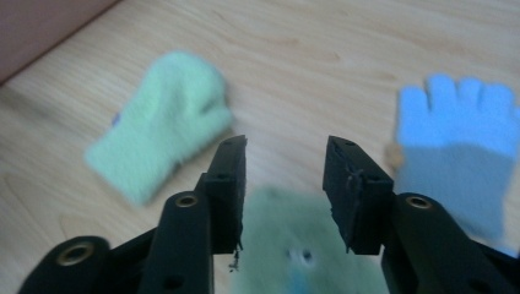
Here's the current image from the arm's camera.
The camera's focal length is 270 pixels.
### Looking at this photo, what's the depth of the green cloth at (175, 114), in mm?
185

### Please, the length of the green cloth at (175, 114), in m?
0.105

